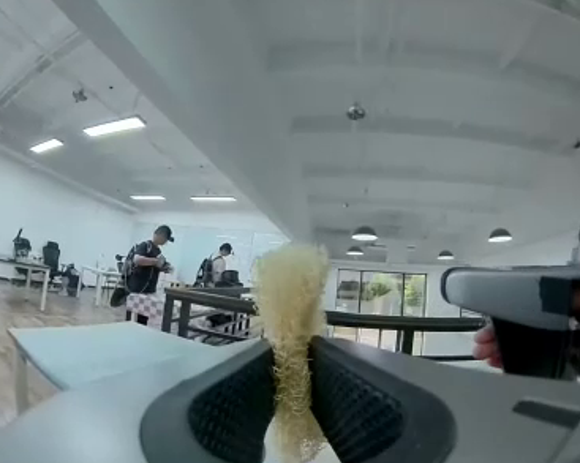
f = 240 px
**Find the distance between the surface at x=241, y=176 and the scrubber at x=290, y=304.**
2.38 metres

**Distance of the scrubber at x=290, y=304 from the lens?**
0.10 metres

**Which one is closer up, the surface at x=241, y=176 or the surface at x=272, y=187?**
the surface at x=241, y=176

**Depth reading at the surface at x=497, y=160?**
3.42 metres

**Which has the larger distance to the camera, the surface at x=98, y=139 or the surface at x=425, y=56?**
the surface at x=98, y=139

